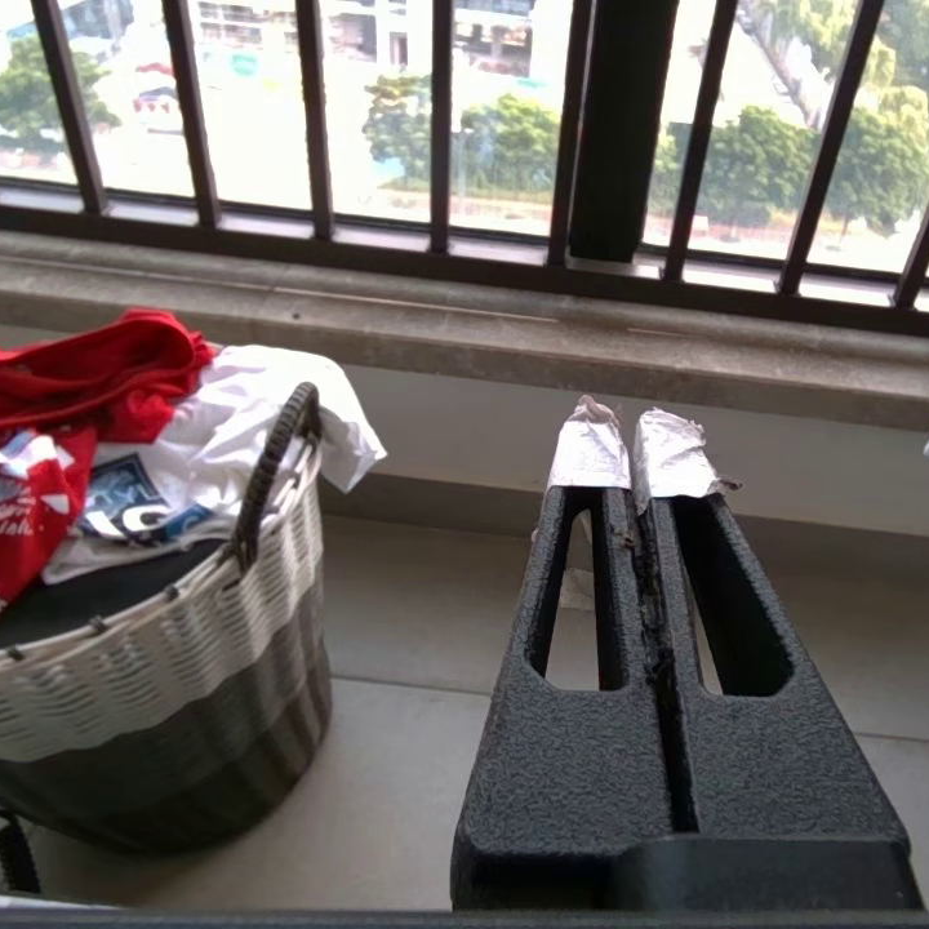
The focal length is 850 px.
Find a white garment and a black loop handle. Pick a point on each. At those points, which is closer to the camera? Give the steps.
White garment: pixel (165, 485), depth ≈ 61.7 cm
Black loop handle: pixel (285, 423), depth ≈ 55.0 cm
Compare the depths: 55.0 < 61.7
Answer: black loop handle
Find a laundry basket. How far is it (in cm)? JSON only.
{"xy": [130, 727], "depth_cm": 57.0}
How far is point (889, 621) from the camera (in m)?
1.007
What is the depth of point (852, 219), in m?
0.917
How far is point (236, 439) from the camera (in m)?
0.612
